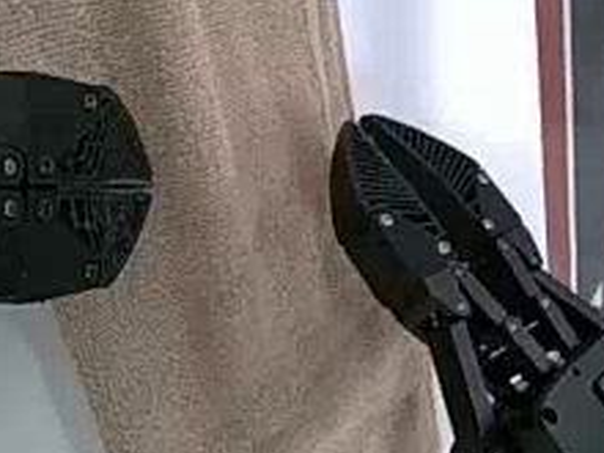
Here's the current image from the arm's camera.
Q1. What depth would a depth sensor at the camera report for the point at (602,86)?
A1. About 338.2 cm.

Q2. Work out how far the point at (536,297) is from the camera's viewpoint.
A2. About 22.9 cm.

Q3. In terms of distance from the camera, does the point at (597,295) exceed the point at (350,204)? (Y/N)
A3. Y.

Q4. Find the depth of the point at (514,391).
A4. About 20.7 cm.

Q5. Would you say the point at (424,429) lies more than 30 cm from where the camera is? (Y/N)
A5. Y.

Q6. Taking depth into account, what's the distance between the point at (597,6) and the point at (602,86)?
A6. About 49.7 cm.

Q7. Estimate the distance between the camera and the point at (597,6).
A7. About 311.2 cm.

